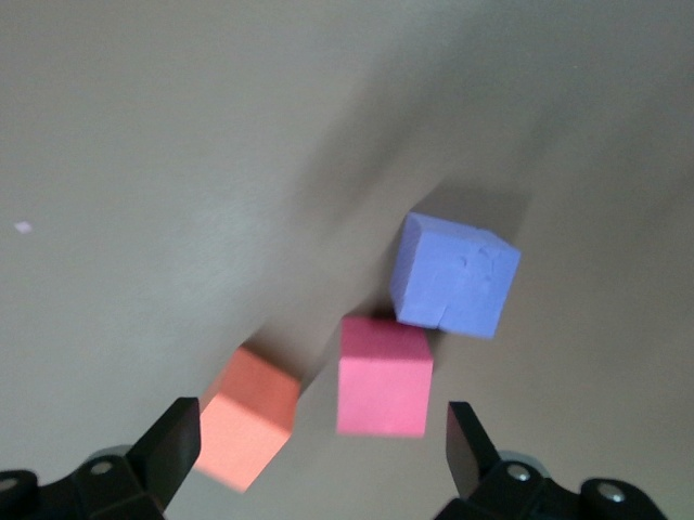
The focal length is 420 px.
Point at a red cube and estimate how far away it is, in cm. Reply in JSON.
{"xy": [384, 375], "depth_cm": 27.4}
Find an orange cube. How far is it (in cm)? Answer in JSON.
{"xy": [248, 416], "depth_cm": 28.0}
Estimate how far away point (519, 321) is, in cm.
32.8
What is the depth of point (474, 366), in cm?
34.0
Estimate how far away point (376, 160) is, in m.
0.289
